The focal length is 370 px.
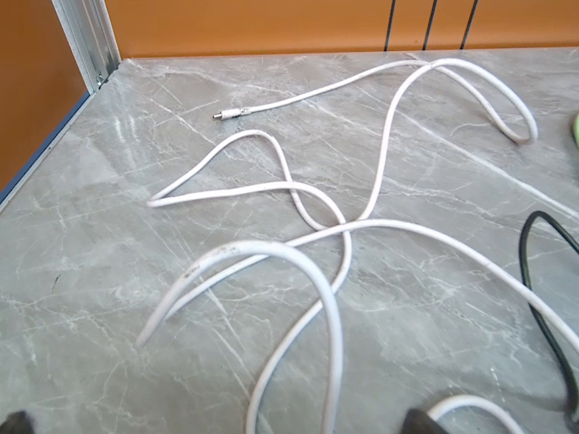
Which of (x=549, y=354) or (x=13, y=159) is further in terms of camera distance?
(x=13, y=159)

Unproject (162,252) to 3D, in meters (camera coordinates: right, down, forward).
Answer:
(-0.080, 0.021, 0.224)

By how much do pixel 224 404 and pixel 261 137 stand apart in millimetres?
192

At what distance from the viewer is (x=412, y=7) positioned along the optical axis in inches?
15.91

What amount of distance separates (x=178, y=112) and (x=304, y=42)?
181 mm

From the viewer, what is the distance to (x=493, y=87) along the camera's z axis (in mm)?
339

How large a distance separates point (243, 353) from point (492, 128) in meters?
0.238

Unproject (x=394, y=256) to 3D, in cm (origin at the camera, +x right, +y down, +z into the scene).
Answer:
(5.6, 2.1, 22.5)

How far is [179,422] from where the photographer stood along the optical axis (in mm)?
162

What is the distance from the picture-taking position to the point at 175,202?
25.3 cm

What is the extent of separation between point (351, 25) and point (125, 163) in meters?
0.280

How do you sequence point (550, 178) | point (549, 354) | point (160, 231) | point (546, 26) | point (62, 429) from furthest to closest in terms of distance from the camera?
point (546, 26) → point (550, 178) → point (160, 231) → point (549, 354) → point (62, 429)

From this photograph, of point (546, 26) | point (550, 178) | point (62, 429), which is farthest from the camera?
point (546, 26)

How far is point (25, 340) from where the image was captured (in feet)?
0.603

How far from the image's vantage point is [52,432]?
155mm

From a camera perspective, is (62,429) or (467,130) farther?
(467,130)

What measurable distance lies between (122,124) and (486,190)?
11.21 inches

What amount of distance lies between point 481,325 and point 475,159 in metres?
0.122

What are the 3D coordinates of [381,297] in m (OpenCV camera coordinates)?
(0.045, 0.039, 0.207)

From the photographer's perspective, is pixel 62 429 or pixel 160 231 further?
pixel 160 231

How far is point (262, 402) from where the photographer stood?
17.0 centimetres

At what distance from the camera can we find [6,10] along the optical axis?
0.996 ft

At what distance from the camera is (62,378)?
0.171 m
